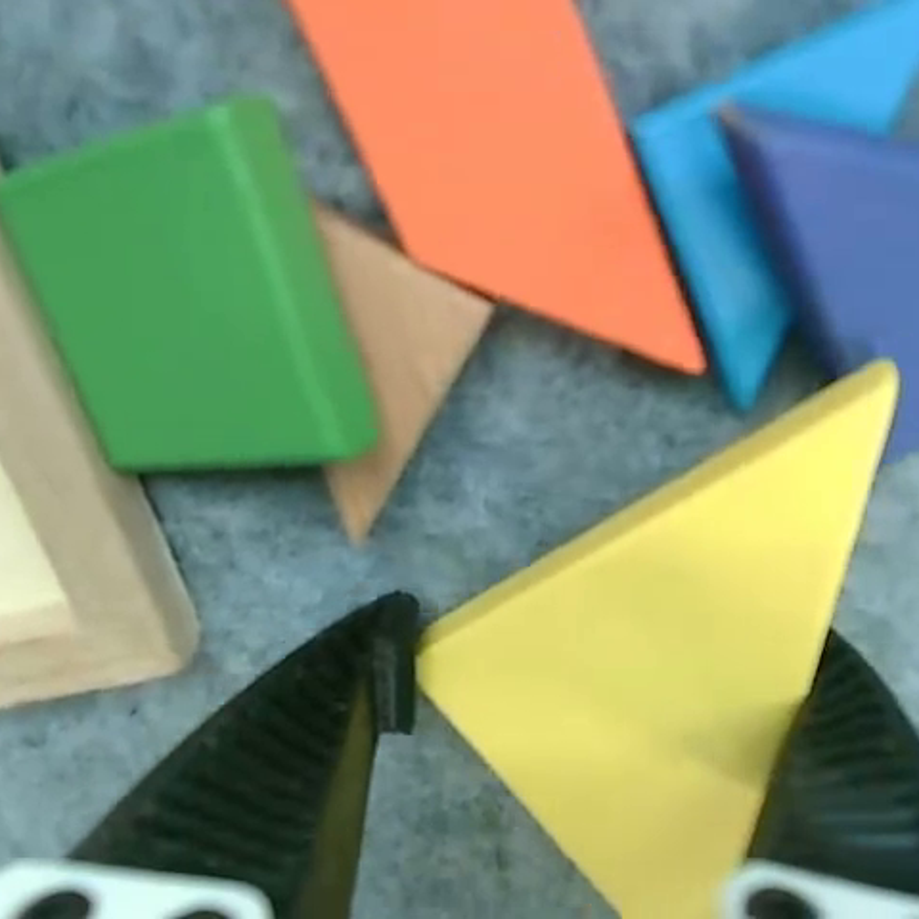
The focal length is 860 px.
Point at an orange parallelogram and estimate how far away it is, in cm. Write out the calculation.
Position in the image: (479, 115)
Opposite edges: (399, 231), (621, 126)
Apparent size = √((621 − 399)² + (231 − 126)²) = 246 px
Real size ≈ 2.5 cm
Distance from the camera = focal length × real size / apparent size = 860 × 2.5 / 246 = 8.7 cm
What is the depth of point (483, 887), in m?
0.14
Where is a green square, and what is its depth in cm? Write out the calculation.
Position in the image: (165, 240)
Opposite edges: (128, 135), (237, 466)
Apparent size = √((237 − 128)² + (466 − 135)²) = 348 px
Real size ≈ 3.5 cm
Distance from the camera = focal length × real size / apparent size = 860 × 3.5 / 348 = 8.6 cm
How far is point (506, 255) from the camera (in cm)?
9.2
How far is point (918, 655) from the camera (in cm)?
11.9
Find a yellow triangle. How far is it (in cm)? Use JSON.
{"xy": [628, 678], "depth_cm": 10.7}
